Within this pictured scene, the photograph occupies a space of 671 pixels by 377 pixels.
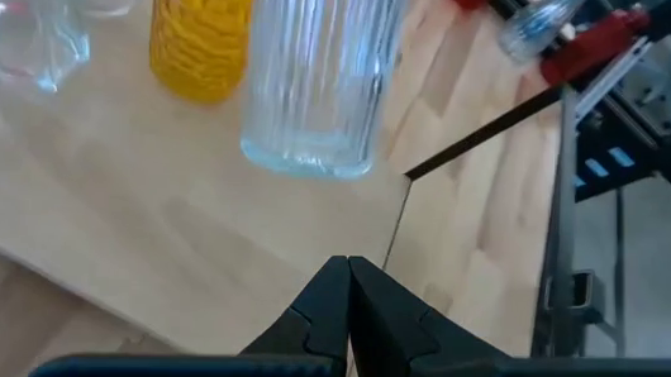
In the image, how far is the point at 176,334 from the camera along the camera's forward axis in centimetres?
20.2

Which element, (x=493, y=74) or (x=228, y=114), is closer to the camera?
(x=228, y=114)

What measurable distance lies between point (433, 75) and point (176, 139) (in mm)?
350

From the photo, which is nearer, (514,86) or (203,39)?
(203,39)

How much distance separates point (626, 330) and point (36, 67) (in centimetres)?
258.4

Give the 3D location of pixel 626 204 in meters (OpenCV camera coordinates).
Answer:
(1.805, 0.101, 2.628)

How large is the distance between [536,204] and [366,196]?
0.26 meters

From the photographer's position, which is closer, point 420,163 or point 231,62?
point 231,62

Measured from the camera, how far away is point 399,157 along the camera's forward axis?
0.41m

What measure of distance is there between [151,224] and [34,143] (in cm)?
7.1

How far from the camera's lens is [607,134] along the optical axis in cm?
72.1

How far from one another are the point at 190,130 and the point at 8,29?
0.11 m

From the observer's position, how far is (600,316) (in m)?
0.40

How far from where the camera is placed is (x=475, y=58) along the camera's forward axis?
0.57 metres

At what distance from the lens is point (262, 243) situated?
0.25 m

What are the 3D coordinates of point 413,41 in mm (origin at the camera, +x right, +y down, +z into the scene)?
(93, -178, 508)

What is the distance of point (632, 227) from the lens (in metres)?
2.54

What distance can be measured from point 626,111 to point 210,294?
769 millimetres

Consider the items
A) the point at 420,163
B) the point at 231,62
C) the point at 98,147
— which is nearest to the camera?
the point at 98,147

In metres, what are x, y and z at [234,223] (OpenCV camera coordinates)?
(-0.061, 0.021, 0.243)

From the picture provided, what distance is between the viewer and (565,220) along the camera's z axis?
1.749ft

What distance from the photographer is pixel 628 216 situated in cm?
257.5

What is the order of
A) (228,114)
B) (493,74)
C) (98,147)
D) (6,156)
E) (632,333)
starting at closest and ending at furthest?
(6,156), (98,147), (228,114), (493,74), (632,333)
